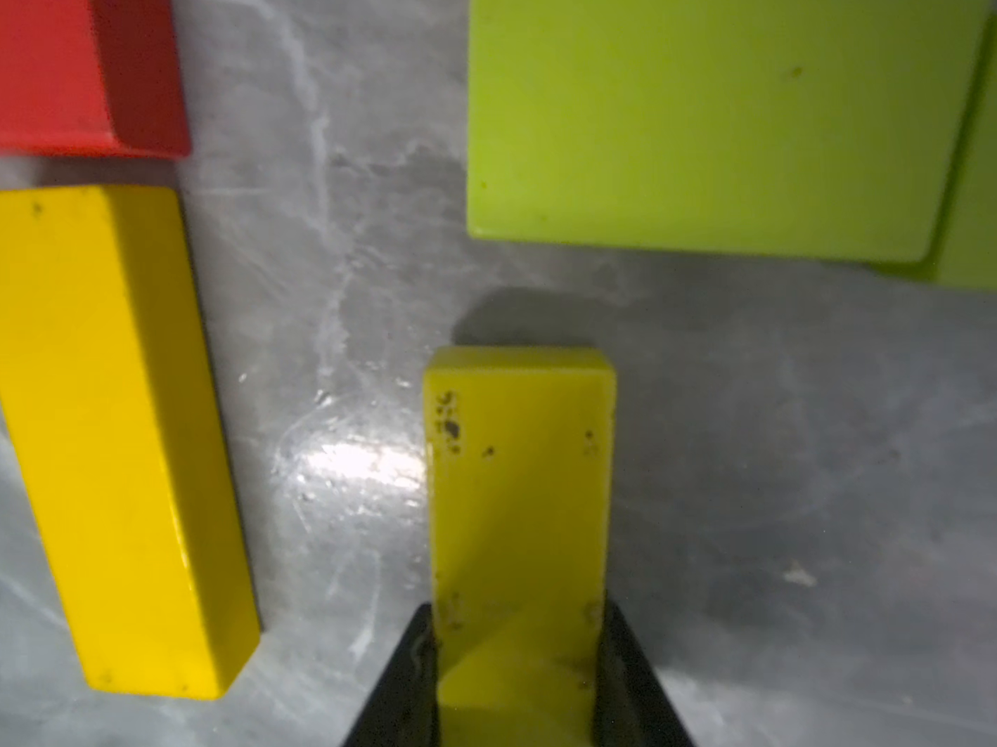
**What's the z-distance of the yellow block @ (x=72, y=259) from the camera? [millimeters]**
About 72 mm.

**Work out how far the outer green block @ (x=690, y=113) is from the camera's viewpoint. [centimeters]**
It's 5.8 cm away.

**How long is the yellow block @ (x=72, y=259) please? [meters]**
I'd guess 0.089 m.

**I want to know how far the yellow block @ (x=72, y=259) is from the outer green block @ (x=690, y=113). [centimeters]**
Around 9.1 cm.

